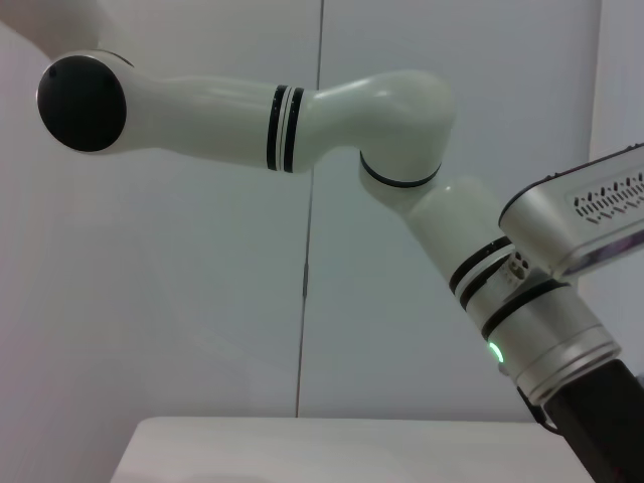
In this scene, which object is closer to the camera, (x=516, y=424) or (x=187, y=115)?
(x=187, y=115)

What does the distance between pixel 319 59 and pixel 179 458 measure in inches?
18.49

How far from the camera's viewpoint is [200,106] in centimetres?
38.3

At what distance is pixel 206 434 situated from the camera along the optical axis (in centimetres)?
65.9

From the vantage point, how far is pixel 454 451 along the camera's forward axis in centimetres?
66.7

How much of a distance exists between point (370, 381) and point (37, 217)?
0.437 metres

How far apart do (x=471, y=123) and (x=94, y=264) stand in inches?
19.13

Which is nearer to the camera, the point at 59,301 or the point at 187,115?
the point at 187,115

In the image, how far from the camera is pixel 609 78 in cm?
77.0

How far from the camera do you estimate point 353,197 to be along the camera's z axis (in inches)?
29.43

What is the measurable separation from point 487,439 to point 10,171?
62.3 cm

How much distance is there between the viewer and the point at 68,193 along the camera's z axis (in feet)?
2.286

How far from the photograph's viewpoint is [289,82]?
2.398ft

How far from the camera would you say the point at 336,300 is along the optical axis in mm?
751

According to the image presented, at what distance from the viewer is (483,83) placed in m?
0.767

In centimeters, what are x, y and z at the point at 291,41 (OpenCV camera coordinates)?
(-4.5, -24.0, 72.8)

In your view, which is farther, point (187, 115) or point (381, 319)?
point (381, 319)

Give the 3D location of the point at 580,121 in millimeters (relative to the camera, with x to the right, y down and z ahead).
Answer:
(323, -157, 790)

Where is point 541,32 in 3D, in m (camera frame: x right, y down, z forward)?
(0.268, -0.265, 0.774)

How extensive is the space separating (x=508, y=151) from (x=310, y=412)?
41.1cm

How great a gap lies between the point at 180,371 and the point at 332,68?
40.6 centimetres
